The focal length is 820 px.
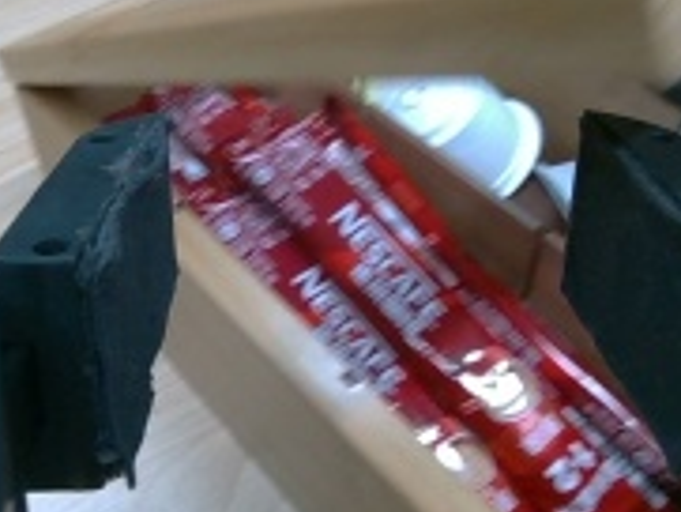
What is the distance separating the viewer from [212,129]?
26.4cm

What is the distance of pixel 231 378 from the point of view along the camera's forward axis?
228 millimetres

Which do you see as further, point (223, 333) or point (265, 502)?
point (265, 502)

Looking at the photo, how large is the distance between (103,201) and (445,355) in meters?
0.138

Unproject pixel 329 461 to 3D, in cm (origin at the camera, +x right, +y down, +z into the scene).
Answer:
(-0.3, 4.8, 19.7)

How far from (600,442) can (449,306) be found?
0.049 m

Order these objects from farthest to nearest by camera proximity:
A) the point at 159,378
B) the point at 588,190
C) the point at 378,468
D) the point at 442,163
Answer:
the point at 159,378
the point at 442,163
the point at 378,468
the point at 588,190

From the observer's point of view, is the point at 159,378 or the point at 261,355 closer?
the point at 261,355

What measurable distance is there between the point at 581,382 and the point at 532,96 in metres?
0.106

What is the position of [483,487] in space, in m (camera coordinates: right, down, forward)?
(0.034, 0.055, 0.202)

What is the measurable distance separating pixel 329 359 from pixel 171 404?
94mm

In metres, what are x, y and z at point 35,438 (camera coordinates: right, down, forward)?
(-0.029, 0.017, 0.079)

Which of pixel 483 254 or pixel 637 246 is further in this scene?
pixel 483 254

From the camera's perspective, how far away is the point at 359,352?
0.210 metres

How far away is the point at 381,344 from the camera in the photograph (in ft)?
0.695

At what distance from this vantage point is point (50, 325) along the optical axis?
76 millimetres

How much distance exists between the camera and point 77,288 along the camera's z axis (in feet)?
0.244

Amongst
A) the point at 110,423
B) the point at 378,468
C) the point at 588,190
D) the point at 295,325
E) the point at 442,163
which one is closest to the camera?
the point at 110,423

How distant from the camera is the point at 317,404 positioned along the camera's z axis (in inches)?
7.26

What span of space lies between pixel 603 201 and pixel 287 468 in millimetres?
154

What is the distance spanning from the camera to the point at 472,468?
203 mm

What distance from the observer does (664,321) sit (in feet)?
0.279

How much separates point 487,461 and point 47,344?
14.9 centimetres
